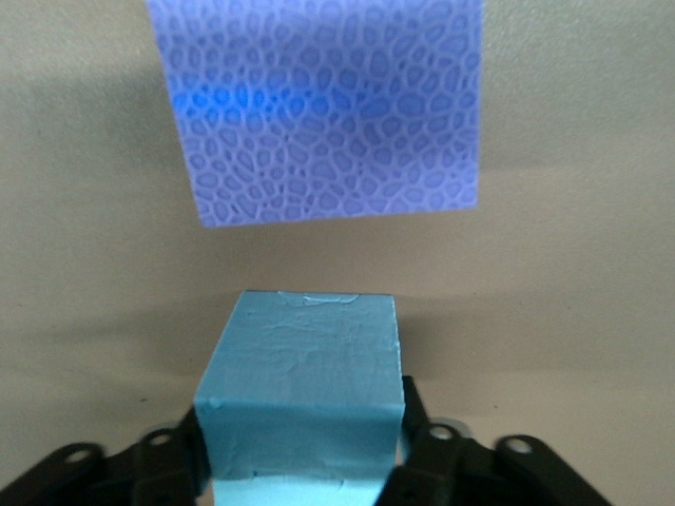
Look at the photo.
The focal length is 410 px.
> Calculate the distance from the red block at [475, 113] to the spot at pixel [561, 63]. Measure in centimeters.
red block not visible
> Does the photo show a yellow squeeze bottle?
no
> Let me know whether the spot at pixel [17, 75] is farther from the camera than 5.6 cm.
yes
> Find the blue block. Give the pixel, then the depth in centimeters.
[301, 395], 11.5 cm
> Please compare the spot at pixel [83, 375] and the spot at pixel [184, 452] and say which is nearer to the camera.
spot at pixel [184, 452]
